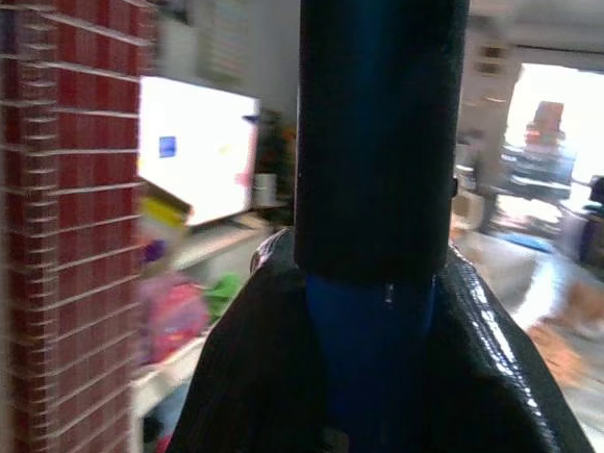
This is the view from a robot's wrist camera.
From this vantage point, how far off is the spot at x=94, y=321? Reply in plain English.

Around 61.7 cm.

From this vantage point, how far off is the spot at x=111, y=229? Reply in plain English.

Around 61.1 cm.

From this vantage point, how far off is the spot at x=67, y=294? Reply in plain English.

Around 56.2 cm.

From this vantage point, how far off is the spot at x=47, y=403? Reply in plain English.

Around 57.1 cm.

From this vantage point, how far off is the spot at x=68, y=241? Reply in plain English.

Around 54.5 cm.

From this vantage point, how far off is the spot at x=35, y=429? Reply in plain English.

Around 57.7 cm.

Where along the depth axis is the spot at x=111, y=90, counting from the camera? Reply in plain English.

I'd say 55.7 cm.

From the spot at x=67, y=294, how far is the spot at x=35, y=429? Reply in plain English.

Around 18.8 cm.

